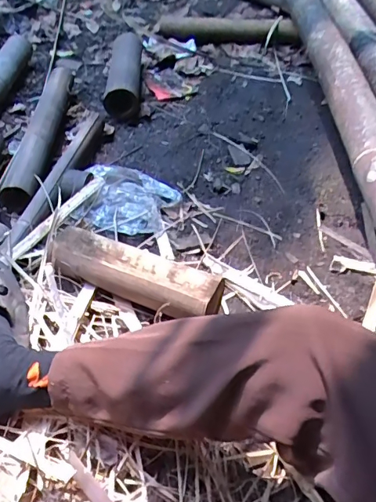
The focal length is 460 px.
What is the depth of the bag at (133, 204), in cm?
94.3
